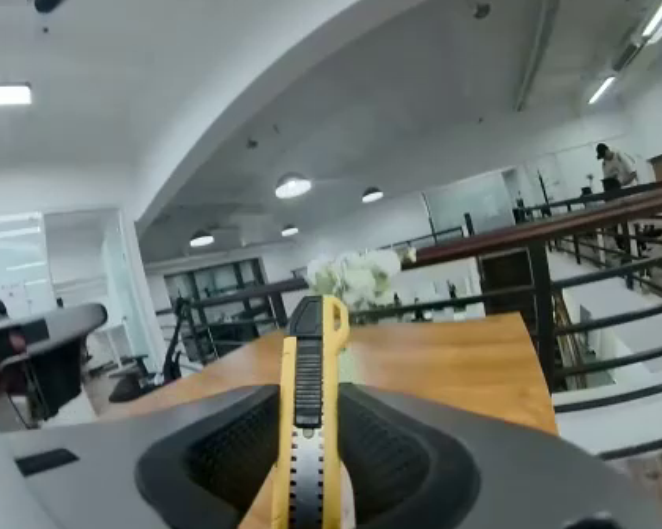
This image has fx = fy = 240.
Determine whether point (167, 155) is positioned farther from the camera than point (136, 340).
Nope
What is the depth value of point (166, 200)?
7.1 ft
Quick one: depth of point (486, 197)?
21.8 ft
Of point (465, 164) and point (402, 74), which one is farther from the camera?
Point (465, 164)
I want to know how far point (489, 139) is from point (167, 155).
21.8 ft
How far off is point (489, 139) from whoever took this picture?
16.5 ft
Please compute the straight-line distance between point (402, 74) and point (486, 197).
16.6 ft
